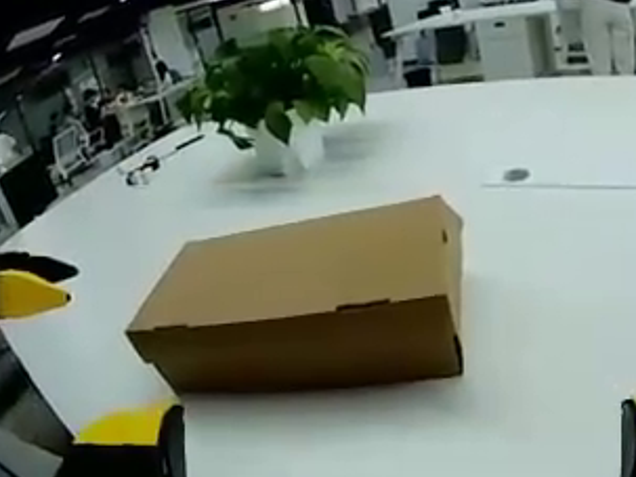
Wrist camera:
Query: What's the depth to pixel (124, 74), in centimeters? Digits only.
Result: 579.2
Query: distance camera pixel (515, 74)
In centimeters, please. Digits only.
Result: 283.4
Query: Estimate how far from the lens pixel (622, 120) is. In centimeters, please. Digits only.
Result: 62.8
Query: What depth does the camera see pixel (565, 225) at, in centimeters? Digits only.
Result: 44.9
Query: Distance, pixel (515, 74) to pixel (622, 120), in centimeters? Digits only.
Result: 257.4
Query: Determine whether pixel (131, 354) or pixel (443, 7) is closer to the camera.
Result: pixel (131, 354)
